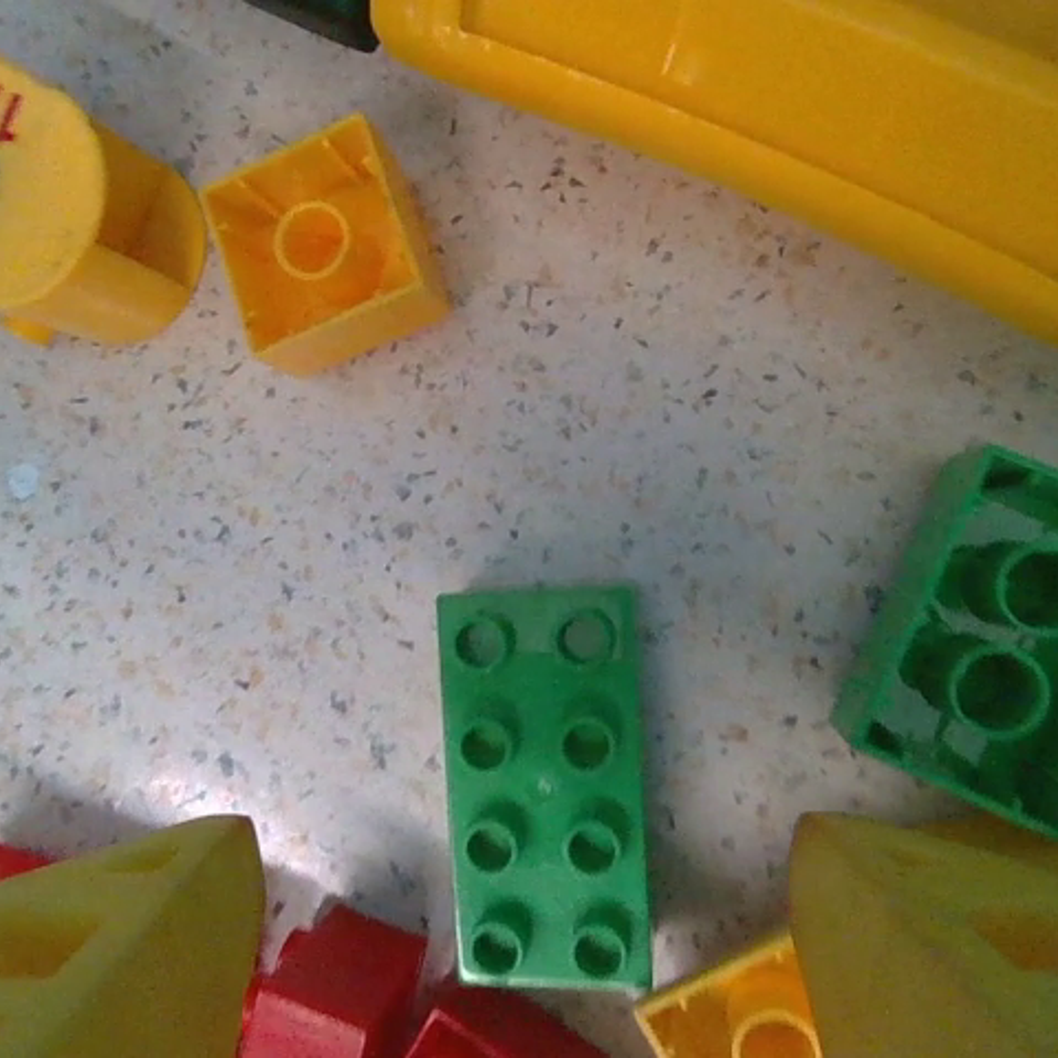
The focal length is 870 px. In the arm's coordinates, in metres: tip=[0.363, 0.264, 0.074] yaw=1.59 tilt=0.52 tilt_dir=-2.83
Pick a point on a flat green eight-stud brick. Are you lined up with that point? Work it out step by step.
Flat green eight-stud brick: at (543, 783)
Spot straight below the gripper: (568, 769)
Error right in the picture ≈ -0.004 m
Error up in the picture ≈ -0.003 m
Picture right, in the arm's axes = (cos(yaw), sin(yaw)) = (cos(1.59), sin(1.59)) = (-0.019, 1.000)
Picture up, in the arm's axes = (-sin(yaw), cos(yaw)) = (-1.000, -0.019)
Move = error right × picture right + error up × picture up = -0.004 × (-0.019, 1.000) + (-0.003) × (-1.000, -0.019) = (0.003, -0.004) m
Goal = tip + move = (0.363, 0.264) + (0.003, -0.004) = (0.366, 0.260) m
Distance to move = √(0.003² + (-0.004)²) = 0.005 m
Lined up (within 0.02 m)? 0.005 < 0.02, so yes
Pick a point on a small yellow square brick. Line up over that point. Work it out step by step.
Small yellow square brick: at (322, 239)
Spot straight below the gripper: (568, 769)
Error right in the picture ≈ -0.040 m
Error up in the picture ≈ 0.088 m
Picture right, in the arm's axes = (cos(yaw), sin(yaw)) = (cos(1.59), sin(1.59)) = (-0.019, 1.000)
Picture up, in the arm's axes = (-sin(yaw), cos(yaw)) = (-1.000, -0.019)
Move = error right × picture right + error up × picture up = -0.040 × (-0.019, 1.000) + 0.088 × (-1.000, -0.019) = (-0.087, -0.042) m
Goal = tip + move = (0.363, 0.264) + (-0.087, -0.042) = (0.276, 0.222) m
Distance to move = √((-0.087)² + (-0.042)²) = 0.097 m
Lined up to begin with (within 0.02 m)? 0.097 ≥ 0.02, so no
